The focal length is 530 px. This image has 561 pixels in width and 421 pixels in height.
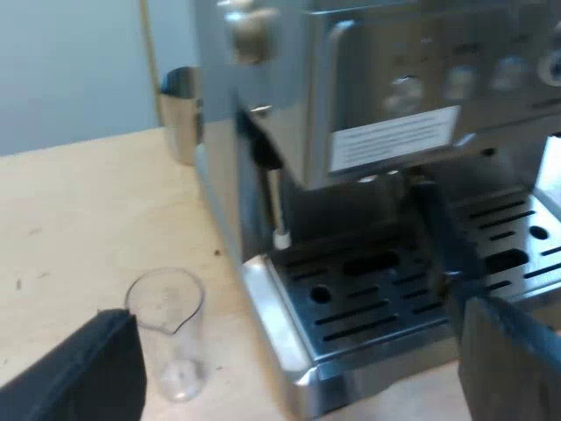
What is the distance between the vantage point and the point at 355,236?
47.9cm

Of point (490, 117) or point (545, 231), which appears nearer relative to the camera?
point (490, 117)

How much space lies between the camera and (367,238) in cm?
47.9

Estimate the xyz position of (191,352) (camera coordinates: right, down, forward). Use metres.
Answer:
(-0.068, 0.091, 0.378)

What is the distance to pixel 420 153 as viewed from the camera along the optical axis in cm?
28.0

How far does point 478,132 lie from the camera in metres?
0.286

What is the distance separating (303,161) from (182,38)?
79.3 centimetres

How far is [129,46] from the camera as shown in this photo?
93.3 centimetres

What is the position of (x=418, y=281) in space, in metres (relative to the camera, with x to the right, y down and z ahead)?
(0.110, 0.049, 0.447)

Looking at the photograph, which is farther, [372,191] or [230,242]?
[230,242]

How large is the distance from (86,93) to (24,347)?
0.609 metres

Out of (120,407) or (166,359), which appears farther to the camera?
(166,359)

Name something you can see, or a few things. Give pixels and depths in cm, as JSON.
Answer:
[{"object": "stainless espresso machine", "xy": [386, 88], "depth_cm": 24.2}]

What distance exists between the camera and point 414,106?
0.256m

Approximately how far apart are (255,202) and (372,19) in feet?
0.733

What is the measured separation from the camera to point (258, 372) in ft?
1.459

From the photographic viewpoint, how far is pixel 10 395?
0.081 metres

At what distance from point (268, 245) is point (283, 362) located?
0.345 ft
